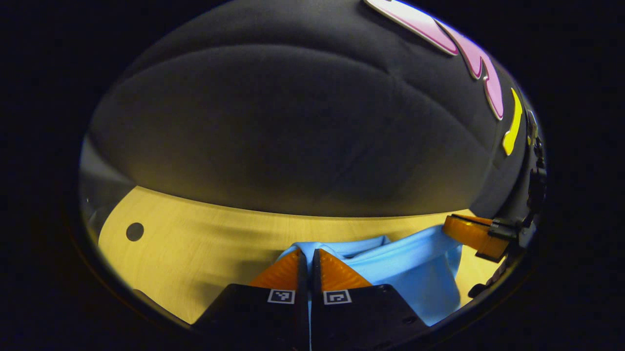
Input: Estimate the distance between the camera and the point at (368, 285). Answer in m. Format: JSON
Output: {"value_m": 0.067}
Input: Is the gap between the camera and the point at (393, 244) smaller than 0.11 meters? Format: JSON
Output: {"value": false}
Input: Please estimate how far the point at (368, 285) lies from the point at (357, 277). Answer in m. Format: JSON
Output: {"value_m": 0.013}
